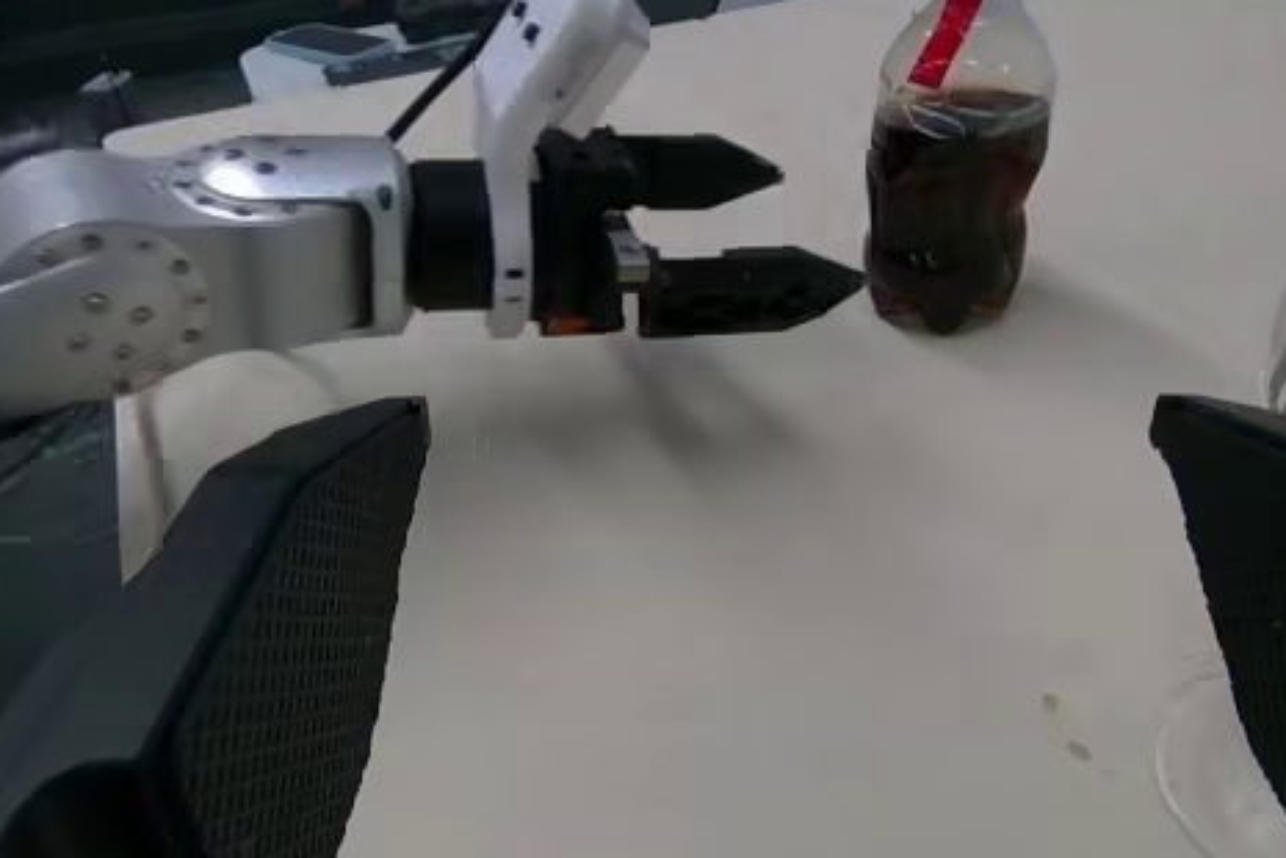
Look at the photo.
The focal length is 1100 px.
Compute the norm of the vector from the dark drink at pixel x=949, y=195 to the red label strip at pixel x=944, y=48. 5.0 cm
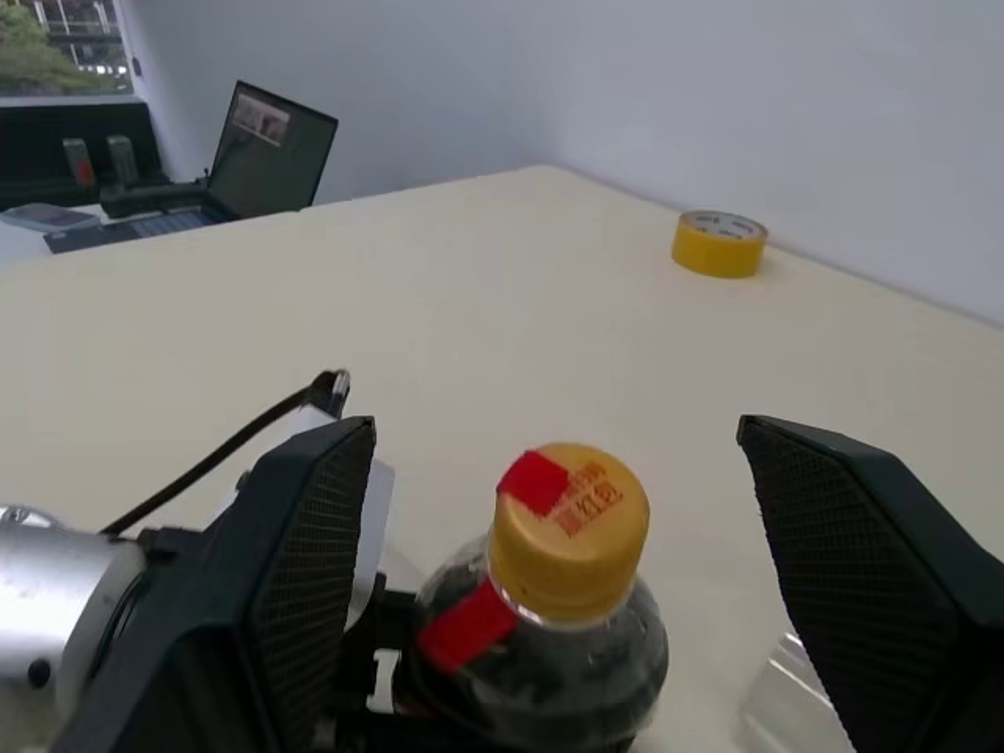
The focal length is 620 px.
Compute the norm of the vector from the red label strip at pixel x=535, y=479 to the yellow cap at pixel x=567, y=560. 1.7 cm
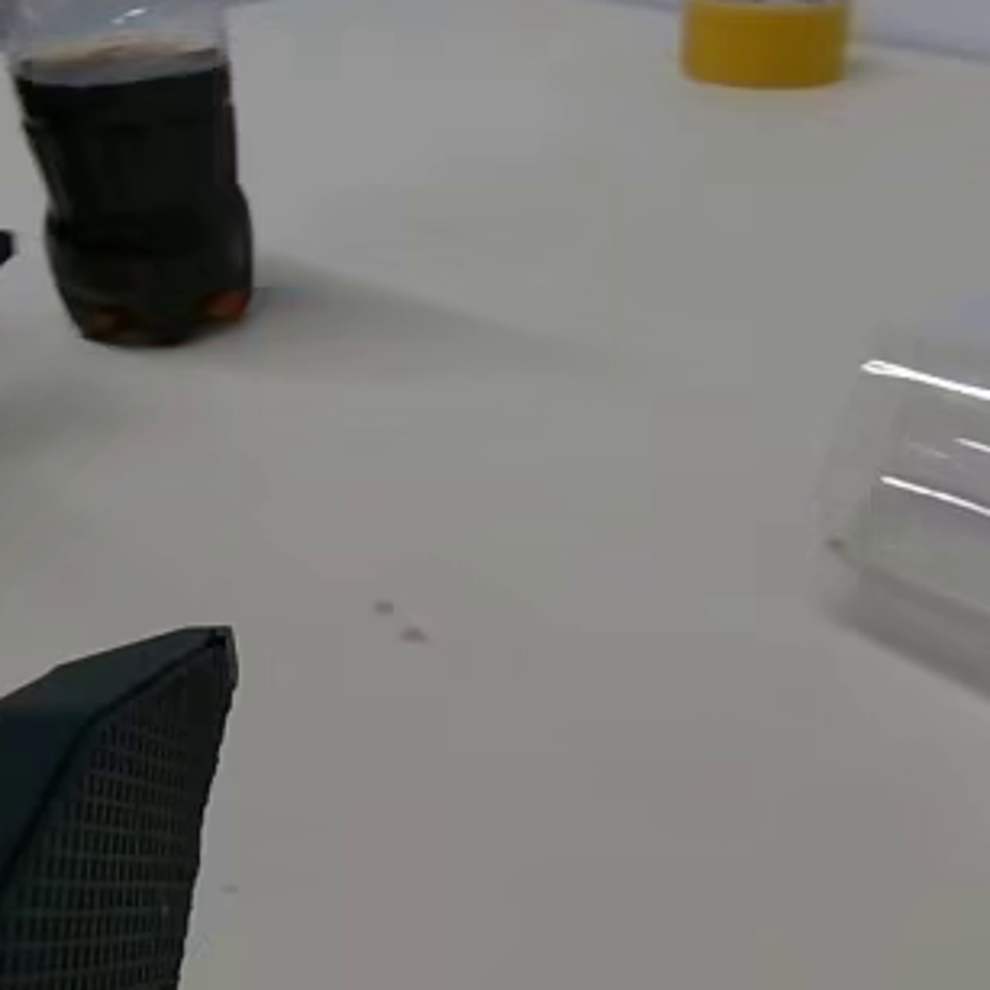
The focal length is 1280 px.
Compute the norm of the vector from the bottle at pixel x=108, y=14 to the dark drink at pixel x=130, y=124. 2.8 cm
